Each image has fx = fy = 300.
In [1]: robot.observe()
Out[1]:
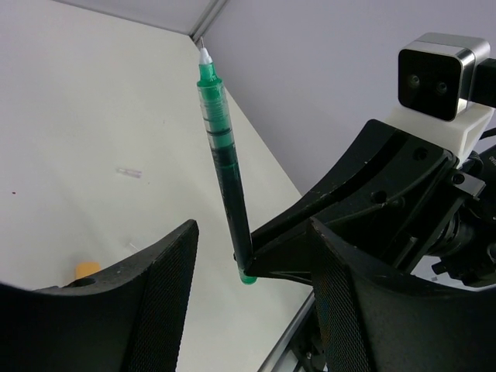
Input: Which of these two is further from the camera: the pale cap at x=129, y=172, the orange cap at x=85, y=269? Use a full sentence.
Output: Comparing the orange cap at x=85, y=269 and the pale cap at x=129, y=172, the more distant object is the pale cap.
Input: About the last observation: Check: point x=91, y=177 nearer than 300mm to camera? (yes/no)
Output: No
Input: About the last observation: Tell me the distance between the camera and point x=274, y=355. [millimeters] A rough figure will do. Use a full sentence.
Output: The range from the camera to point x=274, y=355 is 443mm.
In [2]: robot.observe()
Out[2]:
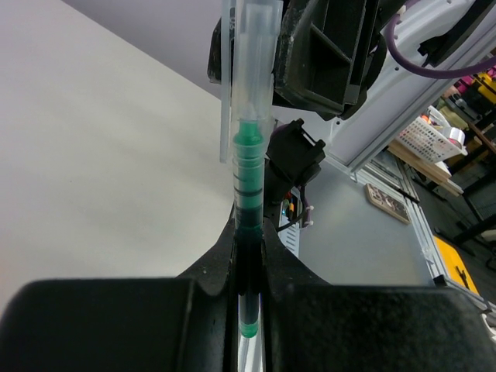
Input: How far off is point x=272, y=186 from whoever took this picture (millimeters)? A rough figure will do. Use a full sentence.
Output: In camera coordinates, point x=272, y=186 has a depth of 510mm.
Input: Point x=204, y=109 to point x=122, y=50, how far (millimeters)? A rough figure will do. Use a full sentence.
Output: distance from point x=204, y=109 to point x=122, y=50 is roughly 207mm
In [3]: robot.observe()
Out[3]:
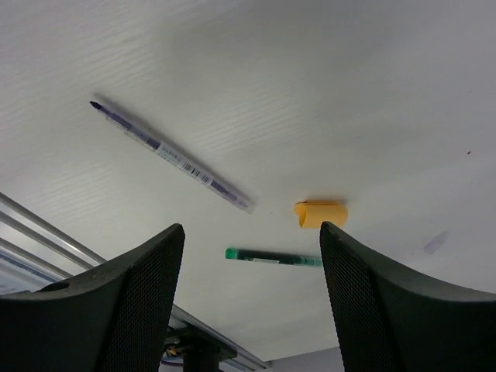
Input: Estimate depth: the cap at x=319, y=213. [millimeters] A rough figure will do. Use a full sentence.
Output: The depth of the cap at x=319, y=213 is 260mm.
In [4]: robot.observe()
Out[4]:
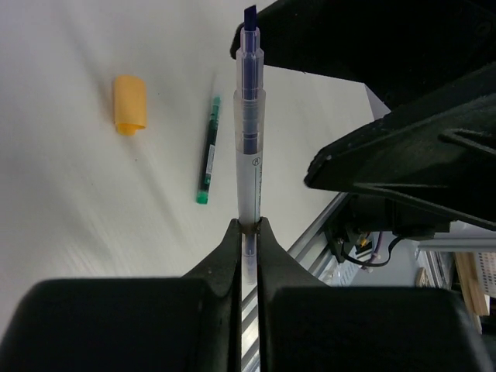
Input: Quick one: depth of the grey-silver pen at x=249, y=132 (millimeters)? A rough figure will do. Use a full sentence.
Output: The grey-silver pen at x=249, y=132 has a depth from the camera of 102mm.
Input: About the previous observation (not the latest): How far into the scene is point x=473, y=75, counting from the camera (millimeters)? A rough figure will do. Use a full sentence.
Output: Judging by eye, point x=473, y=75 is 189mm from the camera.
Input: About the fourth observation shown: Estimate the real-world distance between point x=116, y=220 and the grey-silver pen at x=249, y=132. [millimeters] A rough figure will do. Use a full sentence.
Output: As the crow flies, point x=116, y=220 to the grey-silver pen at x=249, y=132 is 170mm.
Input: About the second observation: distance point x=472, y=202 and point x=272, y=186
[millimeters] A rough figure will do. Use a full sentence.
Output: Measured point to point, point x=472, y=202 and point x=272, y=186 are 4286mm apart.
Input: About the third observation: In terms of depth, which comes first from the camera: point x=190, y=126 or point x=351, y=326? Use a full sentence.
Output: Between point x=190, y=126 and point x=351, y=326, the one closer to the camera is point x=351, y=326.
